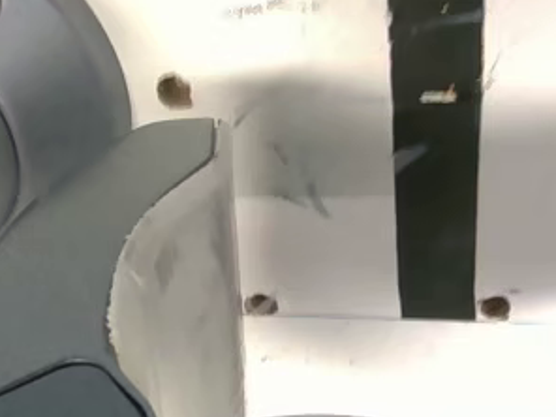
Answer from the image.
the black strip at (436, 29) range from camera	0.17 metres
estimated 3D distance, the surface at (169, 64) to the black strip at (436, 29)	0.06 metres
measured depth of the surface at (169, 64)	0.18 metres
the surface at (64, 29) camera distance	0.17 metres
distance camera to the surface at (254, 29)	0.17 metres
